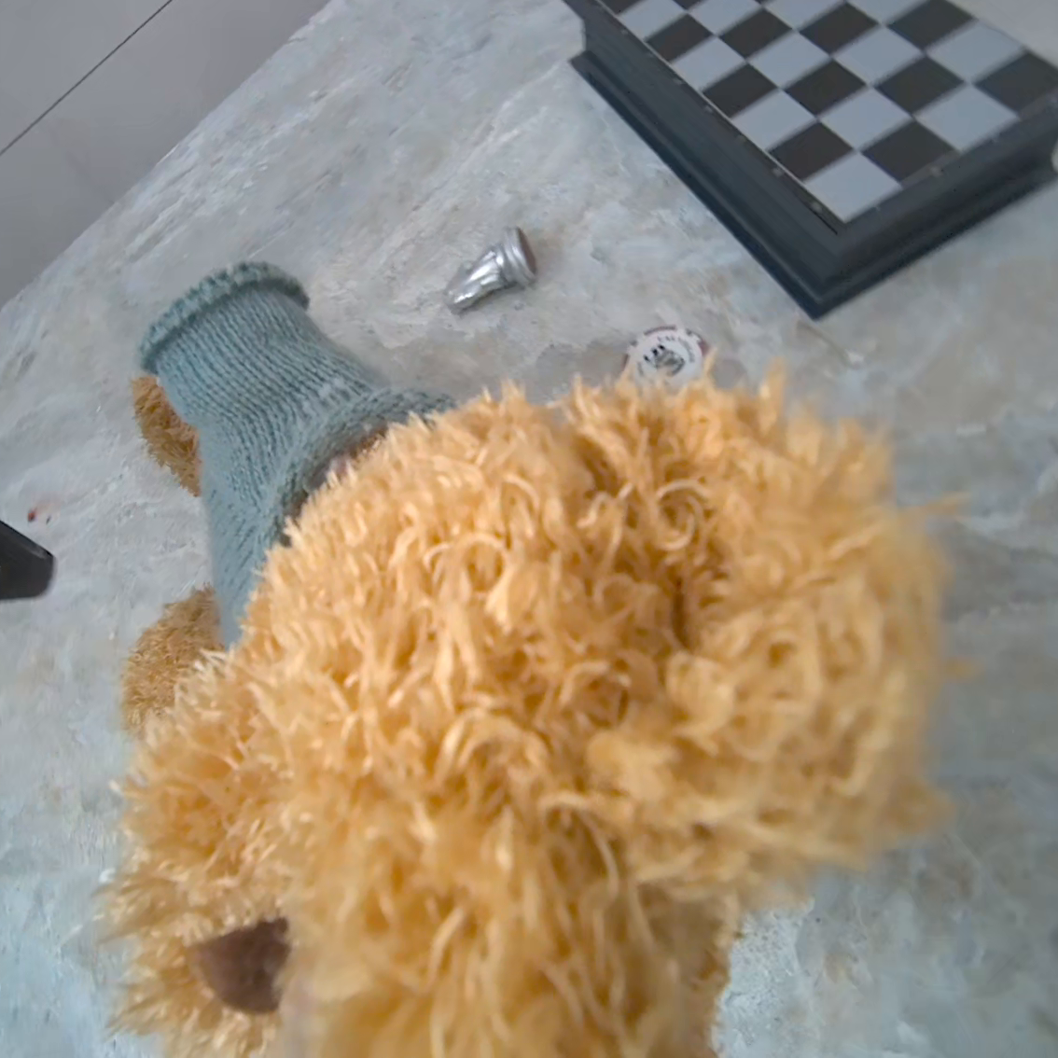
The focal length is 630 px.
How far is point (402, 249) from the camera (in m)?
0.397
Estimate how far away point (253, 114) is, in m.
0.501
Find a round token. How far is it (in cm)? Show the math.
Location: (664, 355)
Opposite edges: (628, 350), (708, 356)
Size in pixels = √((708 - 628)² + (356 - 350)²) = 80 px
True size ≈ 3.9 cm
Distance = focal length · true size / size in pixels = 630 · 3.9 / 80 = 30.7 cm
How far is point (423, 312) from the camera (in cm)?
37.3
